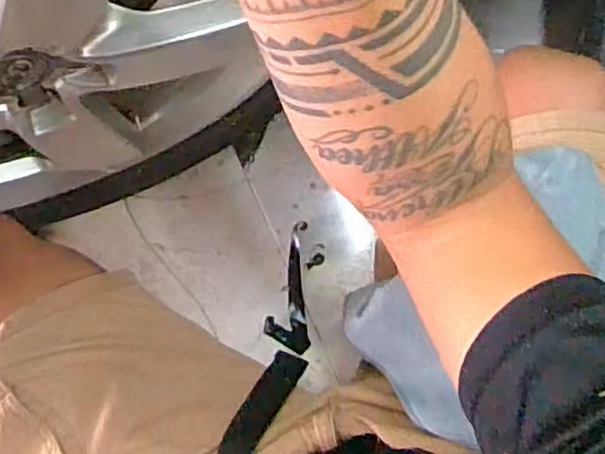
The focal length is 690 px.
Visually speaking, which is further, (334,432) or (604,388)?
(334,432)

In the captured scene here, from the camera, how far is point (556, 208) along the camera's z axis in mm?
477

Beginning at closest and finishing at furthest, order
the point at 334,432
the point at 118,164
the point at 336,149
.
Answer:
the point at 336,149 → the point at 334,432 → the point at 118,164

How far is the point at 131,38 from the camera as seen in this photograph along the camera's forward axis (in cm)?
52.2

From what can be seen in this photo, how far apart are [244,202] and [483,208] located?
1.905ft

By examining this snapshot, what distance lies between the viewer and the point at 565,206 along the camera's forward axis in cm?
47.5

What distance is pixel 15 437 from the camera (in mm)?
508

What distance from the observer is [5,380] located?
20.01 inches

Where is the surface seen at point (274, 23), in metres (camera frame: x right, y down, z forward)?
(-0.009, -0.068, 0.230)

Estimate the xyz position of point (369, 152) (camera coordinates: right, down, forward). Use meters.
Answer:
(0.026, -0.029, 0.270)

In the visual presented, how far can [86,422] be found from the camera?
20.31 inches

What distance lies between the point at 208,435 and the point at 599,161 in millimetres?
359

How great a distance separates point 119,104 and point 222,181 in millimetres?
177

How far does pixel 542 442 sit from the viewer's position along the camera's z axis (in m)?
0.243

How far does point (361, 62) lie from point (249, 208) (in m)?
0.627

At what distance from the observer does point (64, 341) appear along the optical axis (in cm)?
52.3

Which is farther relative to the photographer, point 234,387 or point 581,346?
point 234,387

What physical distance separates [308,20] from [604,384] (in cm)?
15.7

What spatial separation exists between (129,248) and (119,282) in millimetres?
264

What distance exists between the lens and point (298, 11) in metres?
0.222

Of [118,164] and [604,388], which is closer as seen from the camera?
[604,388]

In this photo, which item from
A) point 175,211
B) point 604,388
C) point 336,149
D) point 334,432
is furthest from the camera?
point 175,211

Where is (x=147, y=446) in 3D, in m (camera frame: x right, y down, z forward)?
(-0.116, 0.164, 0.511)
